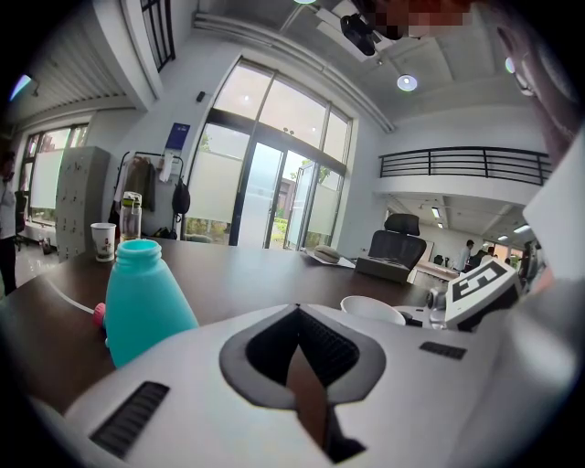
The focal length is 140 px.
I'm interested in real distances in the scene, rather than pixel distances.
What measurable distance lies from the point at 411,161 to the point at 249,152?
4.19 m

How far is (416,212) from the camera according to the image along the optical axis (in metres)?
4.45

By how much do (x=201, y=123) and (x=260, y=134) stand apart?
1107 millimetres

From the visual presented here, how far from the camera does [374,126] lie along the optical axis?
3383 mm

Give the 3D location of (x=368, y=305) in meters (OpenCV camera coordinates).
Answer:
(0.100, 0.096, 0.161)

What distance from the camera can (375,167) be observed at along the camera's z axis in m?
3.67

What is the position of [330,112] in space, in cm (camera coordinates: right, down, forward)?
(96.5, -331.0, 295.1)

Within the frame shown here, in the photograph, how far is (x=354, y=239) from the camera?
12.362 feet

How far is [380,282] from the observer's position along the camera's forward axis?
47.3 cm

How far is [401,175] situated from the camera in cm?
307.1

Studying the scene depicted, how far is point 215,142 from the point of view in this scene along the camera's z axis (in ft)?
6.74

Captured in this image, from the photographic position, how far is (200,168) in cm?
204.5

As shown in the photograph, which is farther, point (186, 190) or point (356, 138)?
point (356, 138)

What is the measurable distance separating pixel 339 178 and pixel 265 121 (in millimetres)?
2331

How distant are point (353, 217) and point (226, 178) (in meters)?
3.19

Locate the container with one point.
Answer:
(141, 297)

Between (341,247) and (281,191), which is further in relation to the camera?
(341,247)

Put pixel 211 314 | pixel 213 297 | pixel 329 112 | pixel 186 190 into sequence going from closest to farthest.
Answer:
1. pixel 211 314
2. pixel 213 297
3. pixel 186 190
4. pixel 329 112
